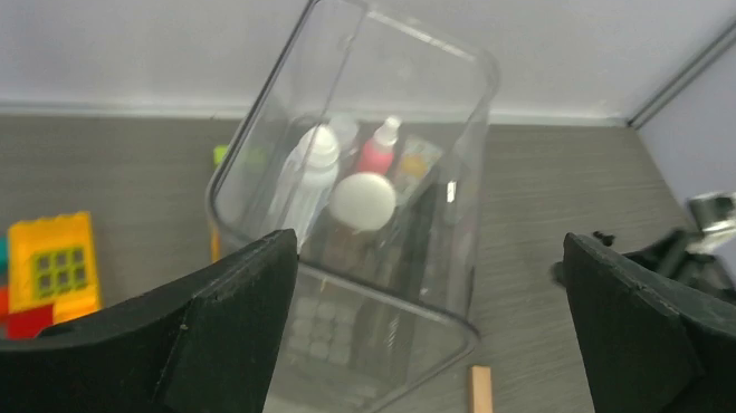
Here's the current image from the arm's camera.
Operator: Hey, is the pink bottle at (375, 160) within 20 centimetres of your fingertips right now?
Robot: nope
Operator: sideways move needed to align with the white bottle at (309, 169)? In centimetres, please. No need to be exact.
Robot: The horizontal offset in the image from the tool tip to the white bottle at (309, 169) is 10 centimetres to the left.
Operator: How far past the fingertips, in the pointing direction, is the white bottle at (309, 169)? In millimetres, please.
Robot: The approach depth from the fingertips to the white bottle at (309, 169) is about 172 millimetres.
